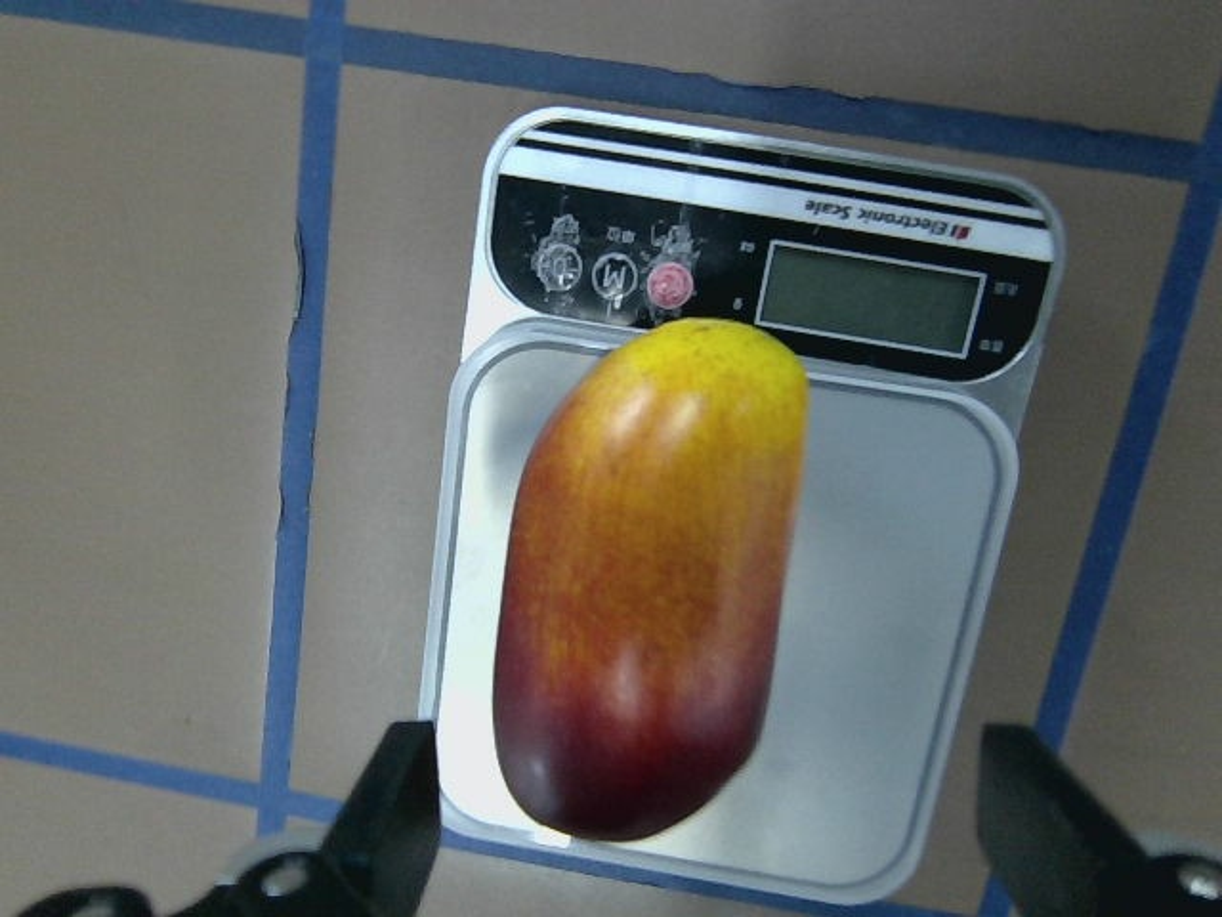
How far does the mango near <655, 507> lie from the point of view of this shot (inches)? I'd estimate 6.8 in.
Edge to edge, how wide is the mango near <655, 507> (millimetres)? About 59 mm across.
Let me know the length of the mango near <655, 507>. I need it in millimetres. Approximately 111 mm.
